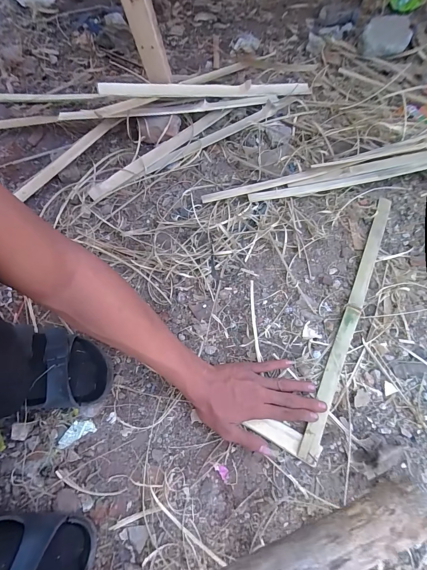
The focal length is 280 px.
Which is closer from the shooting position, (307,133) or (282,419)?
(282,419)

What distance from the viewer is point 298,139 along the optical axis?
0.636 meters

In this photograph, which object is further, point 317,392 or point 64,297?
point 317,392

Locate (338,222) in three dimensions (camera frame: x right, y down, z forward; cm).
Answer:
(24.2, -12.0, 54.8)

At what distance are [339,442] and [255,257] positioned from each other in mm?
314

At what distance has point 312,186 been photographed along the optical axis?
565 mm

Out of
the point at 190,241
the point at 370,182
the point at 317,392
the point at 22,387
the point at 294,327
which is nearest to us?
the point at 22,387

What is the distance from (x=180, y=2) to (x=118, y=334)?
46.64 inches

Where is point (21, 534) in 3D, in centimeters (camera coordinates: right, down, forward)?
(-22.4, 29.1, 32.9)

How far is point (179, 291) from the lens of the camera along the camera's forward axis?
1.657 feet

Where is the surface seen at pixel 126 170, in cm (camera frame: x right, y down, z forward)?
(-18.9, -25.1, 61.8)

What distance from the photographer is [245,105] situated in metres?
0.673

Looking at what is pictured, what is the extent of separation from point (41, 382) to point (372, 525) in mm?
408

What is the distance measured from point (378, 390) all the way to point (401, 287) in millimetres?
182

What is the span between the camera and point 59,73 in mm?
751

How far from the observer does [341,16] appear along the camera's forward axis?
0.887 metres

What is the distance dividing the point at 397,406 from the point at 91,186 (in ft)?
2.260

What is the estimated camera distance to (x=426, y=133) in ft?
1.901

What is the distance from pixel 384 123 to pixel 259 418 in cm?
63.9

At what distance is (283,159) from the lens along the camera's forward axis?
594 millimetres

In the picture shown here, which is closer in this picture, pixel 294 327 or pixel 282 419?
pixel 282 419

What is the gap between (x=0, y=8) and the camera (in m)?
0.834

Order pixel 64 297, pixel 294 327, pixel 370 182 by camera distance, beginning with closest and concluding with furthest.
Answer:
pixel 64 297 < pixel 294 327 < pixel 370 182
